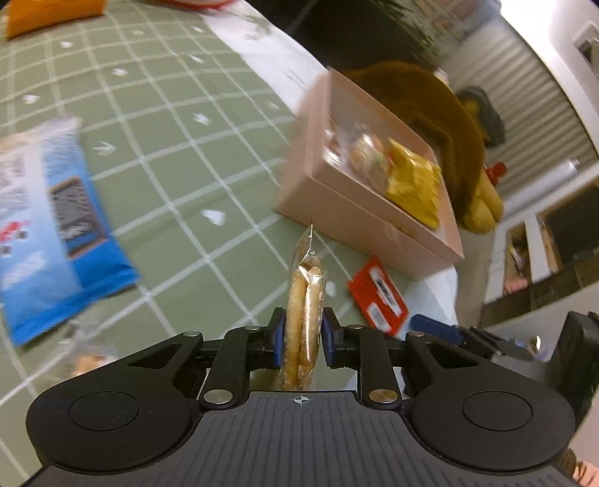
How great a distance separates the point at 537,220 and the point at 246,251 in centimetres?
408.1

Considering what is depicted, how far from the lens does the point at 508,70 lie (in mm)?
2702

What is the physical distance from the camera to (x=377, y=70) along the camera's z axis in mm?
647

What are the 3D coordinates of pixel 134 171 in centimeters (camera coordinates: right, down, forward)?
(-12.6, -5.8, 18.2)

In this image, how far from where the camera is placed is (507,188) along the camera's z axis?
11.608 feet

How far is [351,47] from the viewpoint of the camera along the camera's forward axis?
167.3cm

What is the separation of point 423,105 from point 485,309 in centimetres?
224.9

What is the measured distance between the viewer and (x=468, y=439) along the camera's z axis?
40mm

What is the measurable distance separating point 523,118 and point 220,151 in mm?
4802

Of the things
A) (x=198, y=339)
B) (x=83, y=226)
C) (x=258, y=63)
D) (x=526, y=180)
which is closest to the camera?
(x=198, y=339)

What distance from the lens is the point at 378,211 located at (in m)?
0.228

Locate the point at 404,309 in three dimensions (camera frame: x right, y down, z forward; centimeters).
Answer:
(11.1, 6.5, 28.0)

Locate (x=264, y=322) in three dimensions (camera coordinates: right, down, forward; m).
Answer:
(-0.025, 0.052, 0.193)

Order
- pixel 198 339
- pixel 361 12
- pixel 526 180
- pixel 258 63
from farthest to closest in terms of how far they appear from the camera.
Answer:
pixel 526 180
pixel 361 12
pixel 258 63
pixel 198 339

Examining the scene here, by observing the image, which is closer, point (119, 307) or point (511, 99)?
point (119, 307)

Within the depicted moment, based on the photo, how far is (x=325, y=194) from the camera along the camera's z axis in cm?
21.8

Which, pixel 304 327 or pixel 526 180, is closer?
pixel 304 327

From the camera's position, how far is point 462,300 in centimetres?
202.3

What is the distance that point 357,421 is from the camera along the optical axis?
0.171 ft

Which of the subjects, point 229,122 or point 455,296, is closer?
point 229,122

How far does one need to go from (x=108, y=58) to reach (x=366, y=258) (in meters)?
0.365

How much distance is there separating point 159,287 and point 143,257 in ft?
0.073

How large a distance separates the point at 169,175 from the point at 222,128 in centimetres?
8.3
